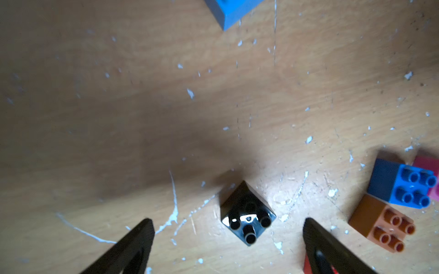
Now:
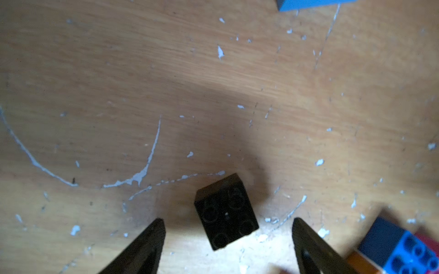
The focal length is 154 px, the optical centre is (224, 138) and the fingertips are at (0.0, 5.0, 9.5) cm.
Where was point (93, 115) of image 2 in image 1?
[121, 190]
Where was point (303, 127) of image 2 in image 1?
[284, 118]
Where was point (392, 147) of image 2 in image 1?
[370, 95]
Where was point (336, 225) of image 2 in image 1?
[341, 181]
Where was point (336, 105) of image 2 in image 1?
[306, 85]
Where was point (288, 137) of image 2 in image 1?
[275, 132]
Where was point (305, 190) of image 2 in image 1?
[305, 167]
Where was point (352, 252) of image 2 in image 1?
[363, 195]
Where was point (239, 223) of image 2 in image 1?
[259, 221]
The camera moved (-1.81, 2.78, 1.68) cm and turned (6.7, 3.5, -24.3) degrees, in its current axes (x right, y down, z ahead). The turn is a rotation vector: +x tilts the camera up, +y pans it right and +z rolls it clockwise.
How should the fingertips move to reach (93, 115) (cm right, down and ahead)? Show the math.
Match in image 1: (121, 190)
Lens distortion: small, but non-square pixels can throw off triangulation
Depth: about 10.0 cm
Right of the camera = (x - centre x) * depth / focal length = (93 - 224) * 10.0 / 154 = -8.5 cm
Down from the camera = (y - centre y) * depth / focal length = (115 - 138) * 10.0 / 154 = -1.5 cm
From the fingertips = (right, down, depth) - fingertips = (-8.5, -1.5, 10.0) - (0.0, 5.0, 9.5) = (-8.5, -6.5, 0.5) cm
Between the fingers? no
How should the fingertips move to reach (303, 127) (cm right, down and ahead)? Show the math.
Match in image 1: (284, 118)
Lens distortion: small
Without the rotation = (284, 118) rotated by (-6.7, -3.5, 24.3) degrees = (273, 160)
Disparity in y = 160 - 127 = 33 px
Pixels from centre = 160 - 138 = 22 px
Depth = (focal length * move down - pixels from centre * move ahead) / disparity = (154 * 2.78 - 22 * 1.68) / 33 = (428.12 - 36.96) / 33 = 391.16 / 33 = 11.9 cm
Right of the camera = (x - centre x) * depth / focal length = (303 - 224) * 11.9 / 154 = 6.1 cm
Down from the camera = (y - centre y) * depth / focal length = (127 - 138) * 11.9 / 154 = -0.9 cm
From the fingertips = (right, down, depth) - fingertips = (6.1, -0.9, 11.9) - (0.0, 5.0, 9.5) = (6.1, -5.9, 2.4) cm
Between the fingers? no
